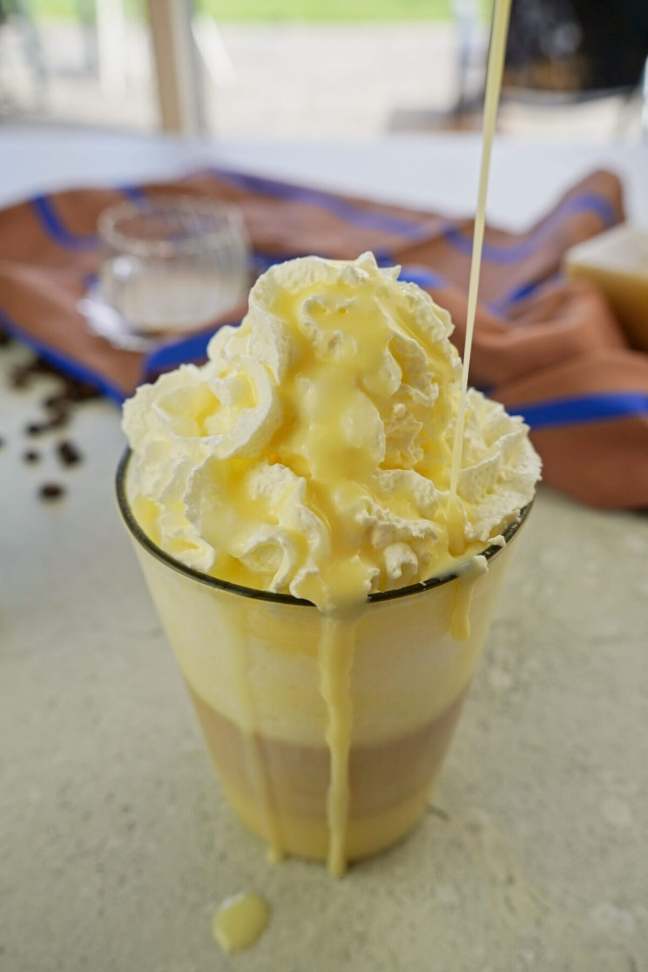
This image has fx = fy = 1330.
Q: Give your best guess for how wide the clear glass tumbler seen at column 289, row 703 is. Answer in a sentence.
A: The width of the clear glass tumbler seen at column 289, row 703 is 97 mm.
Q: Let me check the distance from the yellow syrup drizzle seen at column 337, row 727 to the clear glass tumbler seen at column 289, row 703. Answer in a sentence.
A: As the crow flies, the yellow syrup drizzle seen at column 337, row 727 to the clear glass tumbler seen at column 289, row 703 is 12 mm.
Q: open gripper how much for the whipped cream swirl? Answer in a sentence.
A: From the image, the width of the whipped cream swirl is estimated at 85 mm.
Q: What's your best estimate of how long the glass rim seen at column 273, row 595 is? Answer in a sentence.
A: Taking its longest dimension, the glass rim seen at column 273, row 595 measures about 78 mm.
